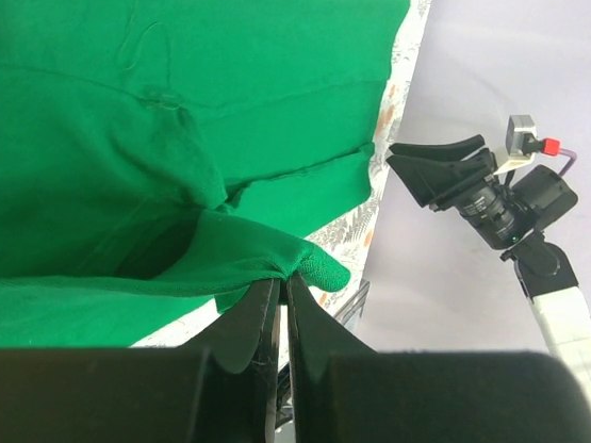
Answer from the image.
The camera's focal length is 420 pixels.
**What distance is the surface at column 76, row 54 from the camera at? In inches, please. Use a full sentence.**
The range from the camera to the surface at column 76, row 54 is 7.5 in.

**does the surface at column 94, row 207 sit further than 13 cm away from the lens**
yes

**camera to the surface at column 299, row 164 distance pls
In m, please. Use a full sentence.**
Measured from the camera, the surface at column 299, row 164 is 0.443 m away.

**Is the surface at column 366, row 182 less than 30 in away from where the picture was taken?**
yes

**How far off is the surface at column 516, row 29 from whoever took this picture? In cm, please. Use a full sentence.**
The z-distance from the camera to the surface at column 516, row 29 is 63.8 cm.

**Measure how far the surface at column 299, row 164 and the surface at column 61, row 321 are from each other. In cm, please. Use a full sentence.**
A string stretched from the surface at column 299, row 164 to the surface at column 61, row 321 would measure 28.9 cm.

